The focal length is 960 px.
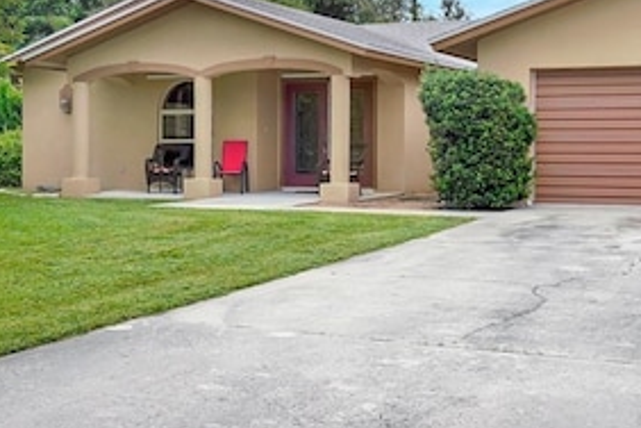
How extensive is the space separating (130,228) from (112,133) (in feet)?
26.0

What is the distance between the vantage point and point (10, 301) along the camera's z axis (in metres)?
7.30

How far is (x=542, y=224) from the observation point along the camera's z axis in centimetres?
1263

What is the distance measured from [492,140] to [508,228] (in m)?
2.58

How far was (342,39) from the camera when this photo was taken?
16040 mm

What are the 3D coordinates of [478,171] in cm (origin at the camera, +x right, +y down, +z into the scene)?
(236, -65, 1445)

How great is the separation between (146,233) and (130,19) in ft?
25.2

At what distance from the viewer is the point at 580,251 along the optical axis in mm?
10101

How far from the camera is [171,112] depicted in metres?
20.1

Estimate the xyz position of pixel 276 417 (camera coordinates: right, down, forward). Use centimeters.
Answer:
(-21, 94, 457)

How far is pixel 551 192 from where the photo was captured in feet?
51.1

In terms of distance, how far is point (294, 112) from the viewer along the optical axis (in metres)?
19.8

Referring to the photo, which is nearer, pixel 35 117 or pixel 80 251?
pixel 80 251

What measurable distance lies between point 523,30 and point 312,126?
564 cm

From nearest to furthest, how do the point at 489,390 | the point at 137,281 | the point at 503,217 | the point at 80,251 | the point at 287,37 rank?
the point at 489,390, the point at 137,281, the point at 80,251, the point at 503,217, the point at 287,37

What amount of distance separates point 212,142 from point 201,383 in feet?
45.6

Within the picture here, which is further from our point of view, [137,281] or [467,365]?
[137,281]

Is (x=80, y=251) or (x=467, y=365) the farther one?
(x=80, y=251)

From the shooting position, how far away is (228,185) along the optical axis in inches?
746

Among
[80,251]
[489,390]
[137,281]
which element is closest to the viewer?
[489,390]

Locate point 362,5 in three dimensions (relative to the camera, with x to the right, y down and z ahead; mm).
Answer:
(1914, -9457, 42789)

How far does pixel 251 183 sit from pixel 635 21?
7900mm

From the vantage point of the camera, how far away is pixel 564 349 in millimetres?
5934
